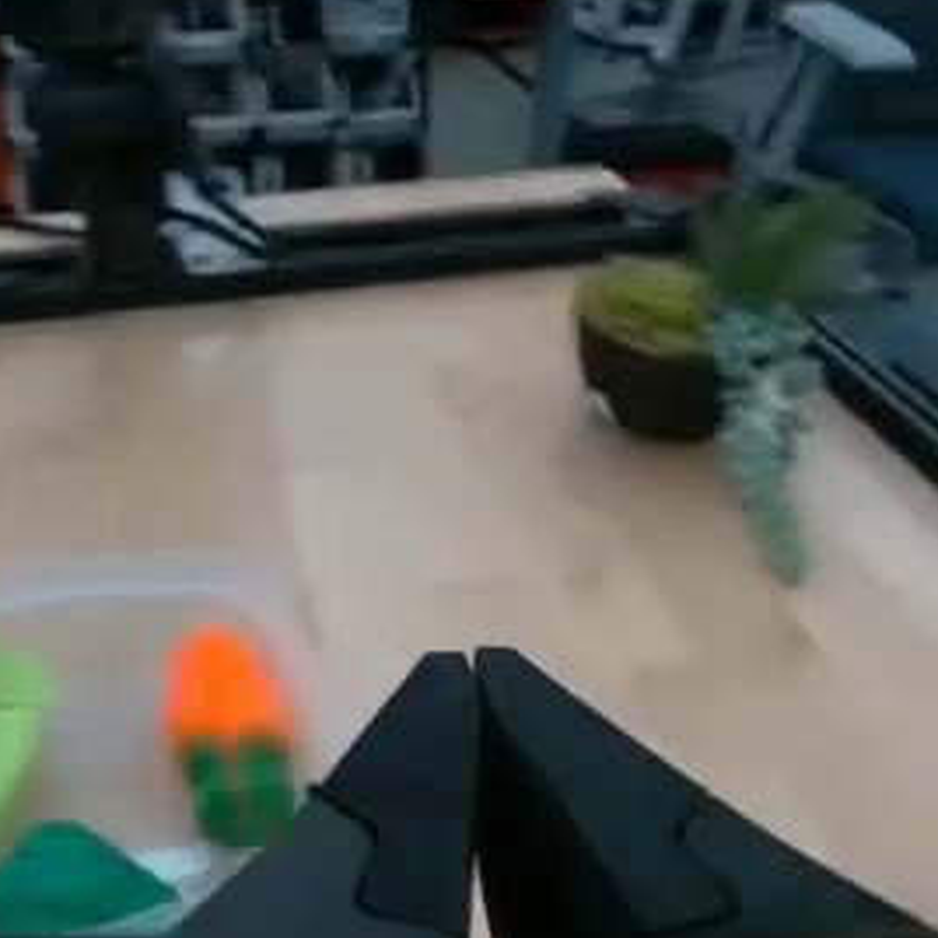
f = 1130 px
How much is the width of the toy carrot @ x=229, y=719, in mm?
approximately 41 millimetres
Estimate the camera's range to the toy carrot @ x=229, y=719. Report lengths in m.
approximately 0.362 metres
